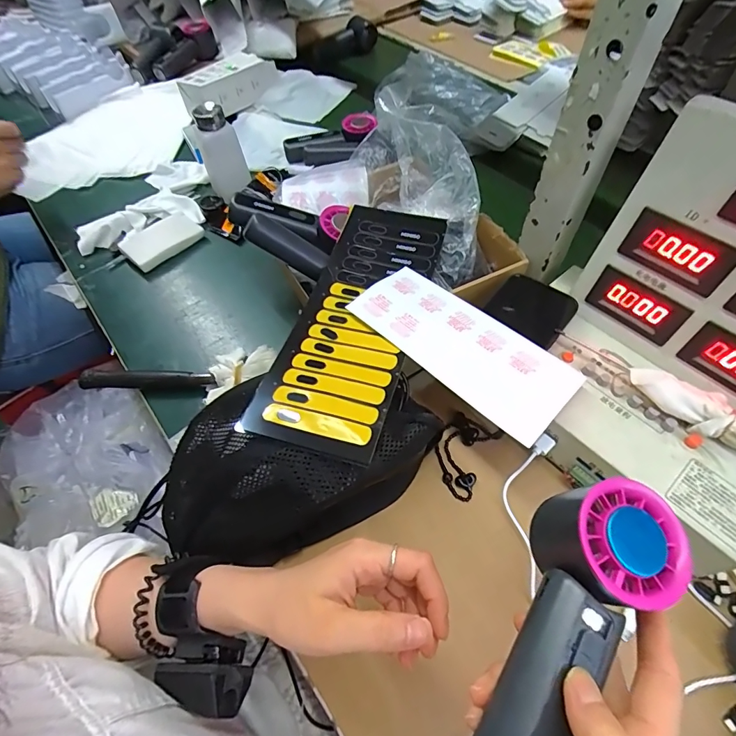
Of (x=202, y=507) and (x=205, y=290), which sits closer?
(x=202, y=507)

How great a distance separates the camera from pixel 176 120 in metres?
0.844

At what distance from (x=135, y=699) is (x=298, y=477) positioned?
158mm

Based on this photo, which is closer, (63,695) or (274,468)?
(63,695)

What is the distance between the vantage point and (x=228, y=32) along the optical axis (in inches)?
36.28

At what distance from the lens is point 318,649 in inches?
8.92

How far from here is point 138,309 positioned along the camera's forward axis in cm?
53.4

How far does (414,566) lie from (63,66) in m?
1.121

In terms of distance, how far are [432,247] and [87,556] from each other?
42.6cm

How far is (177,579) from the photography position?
0.286 meters

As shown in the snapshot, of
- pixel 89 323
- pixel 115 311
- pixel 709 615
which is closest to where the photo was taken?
pixel 709 615

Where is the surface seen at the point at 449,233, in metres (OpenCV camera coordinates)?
(0.092, -0.151, 0.474)

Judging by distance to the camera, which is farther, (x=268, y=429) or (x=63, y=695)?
(x=268, y=429)

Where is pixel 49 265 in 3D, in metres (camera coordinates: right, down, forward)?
(-0.586, -0.188, 0.773)

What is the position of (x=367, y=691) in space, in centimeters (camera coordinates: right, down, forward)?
(0.0, 26.5, 34.4)

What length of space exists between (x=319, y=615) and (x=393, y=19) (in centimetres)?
132.0

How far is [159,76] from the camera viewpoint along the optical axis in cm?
80.3

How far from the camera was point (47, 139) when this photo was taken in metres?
0.756

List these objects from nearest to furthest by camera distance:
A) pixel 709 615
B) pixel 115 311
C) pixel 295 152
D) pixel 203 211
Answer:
pixel 709 615 → pixel 115 311 → pixel 203 211 → pixel 295 152

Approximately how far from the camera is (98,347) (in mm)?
766

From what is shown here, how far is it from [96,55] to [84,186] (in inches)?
14.37

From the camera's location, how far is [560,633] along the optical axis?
18.3 centimetres

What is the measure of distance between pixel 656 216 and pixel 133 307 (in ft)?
1.860
